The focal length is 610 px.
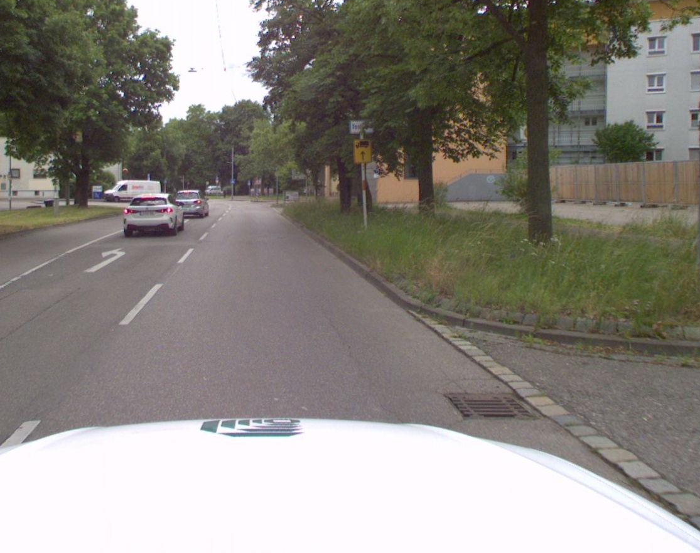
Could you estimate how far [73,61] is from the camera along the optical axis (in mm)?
17935

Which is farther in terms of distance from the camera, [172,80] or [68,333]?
[172,80]

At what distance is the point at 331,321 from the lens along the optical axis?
734 centimetres

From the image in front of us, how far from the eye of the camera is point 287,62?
78.1 feet

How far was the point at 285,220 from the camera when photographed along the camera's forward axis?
29.6m

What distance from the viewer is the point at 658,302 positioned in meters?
6.55

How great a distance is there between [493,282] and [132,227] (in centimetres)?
1448

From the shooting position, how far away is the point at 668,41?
155 ft

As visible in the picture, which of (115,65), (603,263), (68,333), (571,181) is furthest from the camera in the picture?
(571,181)

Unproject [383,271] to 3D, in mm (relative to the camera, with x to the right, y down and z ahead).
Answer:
(427, -116, 10146)

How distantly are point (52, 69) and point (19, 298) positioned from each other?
12255mm

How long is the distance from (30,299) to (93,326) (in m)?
2.44

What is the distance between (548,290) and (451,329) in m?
1.21

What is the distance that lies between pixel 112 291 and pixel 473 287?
17.2ft

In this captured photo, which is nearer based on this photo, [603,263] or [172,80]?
[603,263]

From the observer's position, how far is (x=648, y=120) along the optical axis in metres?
48.4

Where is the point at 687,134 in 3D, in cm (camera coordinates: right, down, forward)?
(2350, -1038, 4779)

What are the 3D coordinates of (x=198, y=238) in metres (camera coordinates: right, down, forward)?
(-5.00, -1.21, 19.08)

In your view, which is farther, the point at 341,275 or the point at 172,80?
the point at 172,80

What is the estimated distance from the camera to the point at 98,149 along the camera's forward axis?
39.0 meters

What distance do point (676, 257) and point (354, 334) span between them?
10.8 ft

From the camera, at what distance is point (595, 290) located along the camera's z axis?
6923 mm

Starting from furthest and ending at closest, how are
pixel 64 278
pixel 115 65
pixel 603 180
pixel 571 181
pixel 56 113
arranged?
pixel 571 181
pixel 603 180
pixel 115 65
pixel 56 113
pixel 64 278
